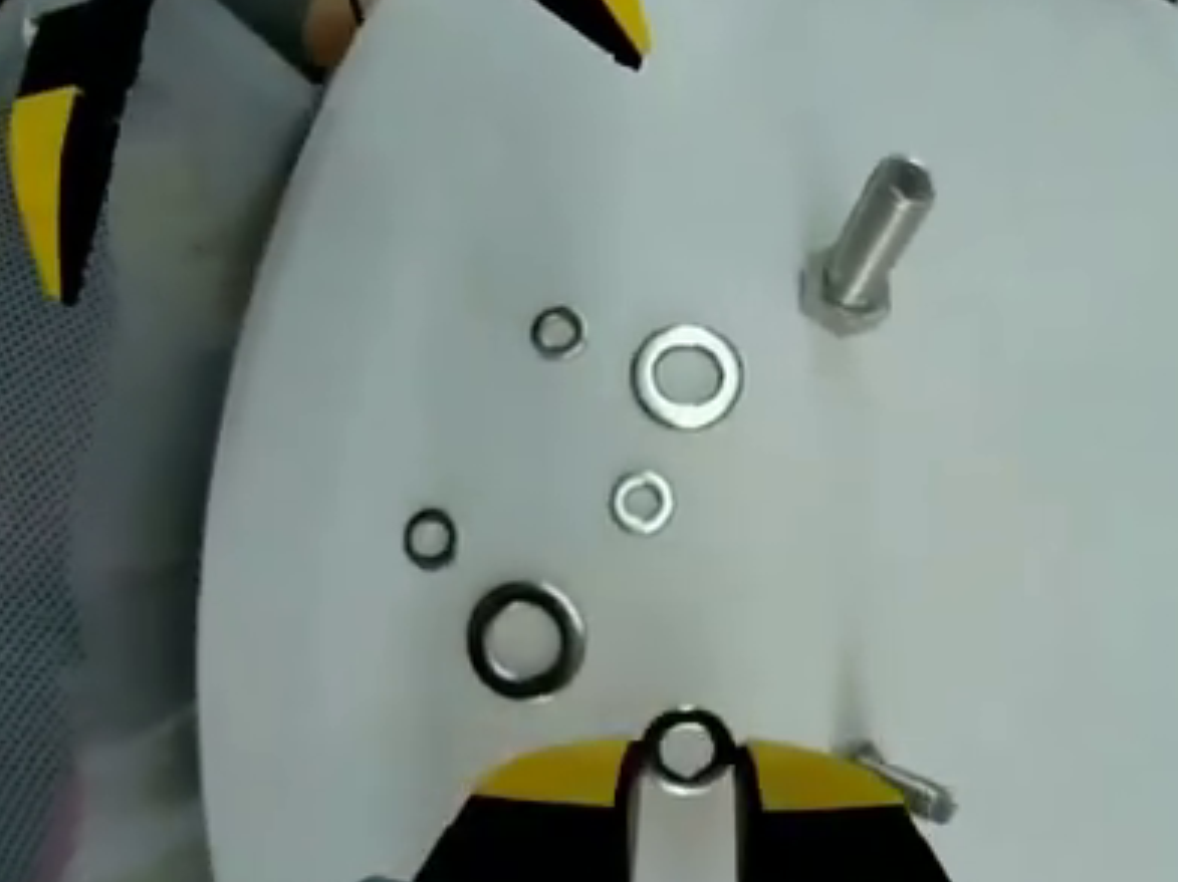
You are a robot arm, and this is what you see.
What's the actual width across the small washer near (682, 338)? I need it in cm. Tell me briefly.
Approximately 3.5 cm.

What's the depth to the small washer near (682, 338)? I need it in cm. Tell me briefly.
Looks like 20.9 cm.

